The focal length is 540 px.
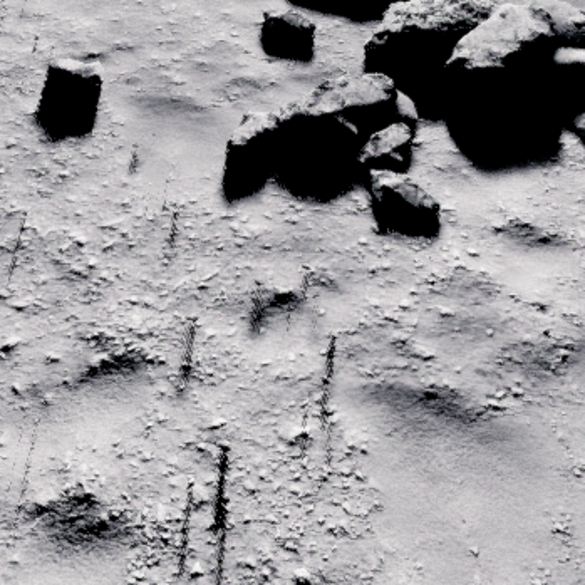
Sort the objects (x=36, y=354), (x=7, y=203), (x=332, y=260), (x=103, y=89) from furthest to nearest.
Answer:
(x=103, y=89) > (x=7, y=203) > (x=332, y=260) > (x=36, y=354)

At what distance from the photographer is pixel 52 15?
22.4 feet

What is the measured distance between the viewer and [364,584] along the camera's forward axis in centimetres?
346

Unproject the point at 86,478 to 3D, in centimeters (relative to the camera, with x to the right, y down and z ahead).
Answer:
(-139, 122, 376)

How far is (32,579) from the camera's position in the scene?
136 inches

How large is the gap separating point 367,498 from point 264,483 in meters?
0.69

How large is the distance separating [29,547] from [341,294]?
2.77 m

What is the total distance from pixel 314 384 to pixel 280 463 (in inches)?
24.2

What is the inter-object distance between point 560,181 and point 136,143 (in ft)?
14.2

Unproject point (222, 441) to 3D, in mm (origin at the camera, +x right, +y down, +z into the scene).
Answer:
(-471, 972, 3709)

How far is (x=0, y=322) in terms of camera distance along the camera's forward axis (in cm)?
439

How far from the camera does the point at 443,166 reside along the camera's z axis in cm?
536

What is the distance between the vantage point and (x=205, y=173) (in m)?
5.25

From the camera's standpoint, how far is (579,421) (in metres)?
4.00

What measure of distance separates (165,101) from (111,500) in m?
4.10

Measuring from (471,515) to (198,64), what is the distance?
17.6 feet

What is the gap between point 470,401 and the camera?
405 cm

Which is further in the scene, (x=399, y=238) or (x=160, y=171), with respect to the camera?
(x=160, y=171)

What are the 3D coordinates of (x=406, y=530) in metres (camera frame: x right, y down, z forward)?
(0.73, 1.49, 3.61)

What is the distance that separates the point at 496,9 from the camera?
20.6ft

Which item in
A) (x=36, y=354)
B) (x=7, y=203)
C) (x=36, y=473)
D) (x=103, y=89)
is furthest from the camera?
(x=103, y=89)

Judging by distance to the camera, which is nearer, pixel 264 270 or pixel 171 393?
pixel 171 393

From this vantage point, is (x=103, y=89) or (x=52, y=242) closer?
(x=52, y=242)
